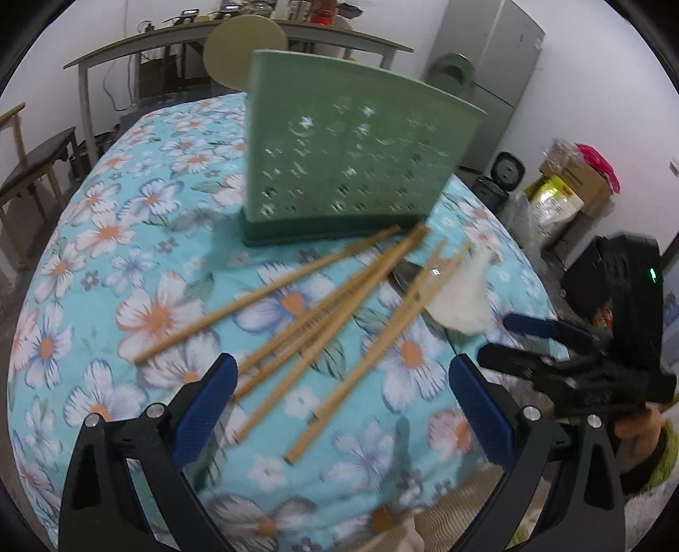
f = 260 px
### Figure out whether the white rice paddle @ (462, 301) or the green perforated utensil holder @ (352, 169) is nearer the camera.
the green perforated utensil holder

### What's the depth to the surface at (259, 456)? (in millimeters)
about 105mm

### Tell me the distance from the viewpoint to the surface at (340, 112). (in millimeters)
about 131mm

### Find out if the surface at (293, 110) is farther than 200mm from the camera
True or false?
false

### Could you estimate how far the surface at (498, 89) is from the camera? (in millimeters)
about 1263mm

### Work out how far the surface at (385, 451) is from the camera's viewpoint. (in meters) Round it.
about 0.12m

